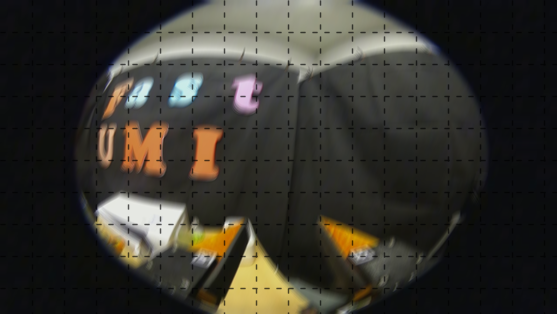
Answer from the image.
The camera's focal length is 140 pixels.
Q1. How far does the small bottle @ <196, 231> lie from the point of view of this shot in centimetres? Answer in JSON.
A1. {"value_cm": 44.4}

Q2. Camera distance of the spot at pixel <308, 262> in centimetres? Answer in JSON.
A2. {"value_cm": 71.1}

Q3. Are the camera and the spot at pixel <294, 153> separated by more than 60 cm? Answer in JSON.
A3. {"value": true}

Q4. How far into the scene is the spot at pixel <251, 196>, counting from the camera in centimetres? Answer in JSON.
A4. {"value_cm": 81.8}

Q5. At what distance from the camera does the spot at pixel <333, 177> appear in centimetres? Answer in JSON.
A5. {"value_cm": 71.3}

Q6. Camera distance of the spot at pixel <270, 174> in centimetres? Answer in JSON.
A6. {"value_cm": 84.9}

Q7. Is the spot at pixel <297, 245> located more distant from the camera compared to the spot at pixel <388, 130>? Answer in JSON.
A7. {"value": true}

